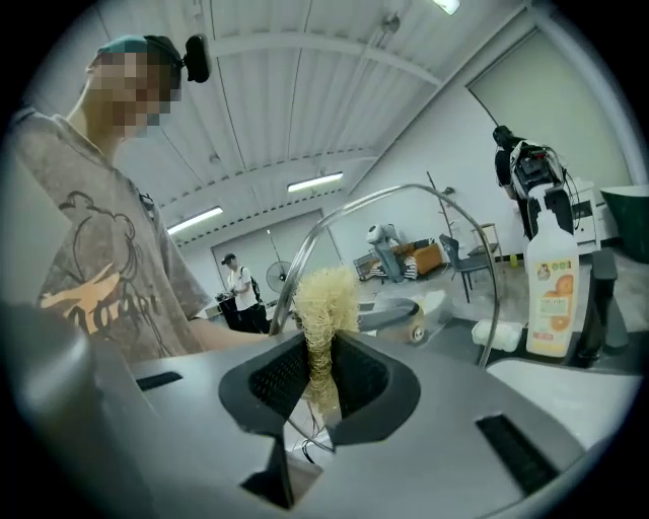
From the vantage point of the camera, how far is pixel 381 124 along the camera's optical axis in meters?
2.217

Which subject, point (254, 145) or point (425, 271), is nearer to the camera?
point (254, 145)

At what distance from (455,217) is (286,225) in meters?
4.122

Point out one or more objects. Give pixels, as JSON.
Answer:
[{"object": "straw-coloured fibre scrubber", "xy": [325, 300]}]

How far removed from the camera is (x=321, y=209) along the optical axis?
471.4cm

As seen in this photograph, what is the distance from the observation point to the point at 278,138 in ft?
6.174

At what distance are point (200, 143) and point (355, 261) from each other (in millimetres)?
4571

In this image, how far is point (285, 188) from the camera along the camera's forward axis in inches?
134.50

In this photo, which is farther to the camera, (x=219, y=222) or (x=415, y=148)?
(x=219, y=222)

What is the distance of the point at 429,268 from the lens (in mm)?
2613

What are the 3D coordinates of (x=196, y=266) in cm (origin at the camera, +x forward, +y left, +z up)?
(369.8, 369.4, -29.8)

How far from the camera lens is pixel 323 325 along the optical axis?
0.317 ft

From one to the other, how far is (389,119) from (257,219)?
404.3 centimetres

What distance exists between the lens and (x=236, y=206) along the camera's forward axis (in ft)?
10.581

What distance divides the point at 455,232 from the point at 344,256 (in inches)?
124.56

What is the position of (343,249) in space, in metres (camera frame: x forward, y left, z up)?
(4.781, -0.630, 0.190)

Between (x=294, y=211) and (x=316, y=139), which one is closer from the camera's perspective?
(x=316, y=139)

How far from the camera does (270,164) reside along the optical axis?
7.862 ft
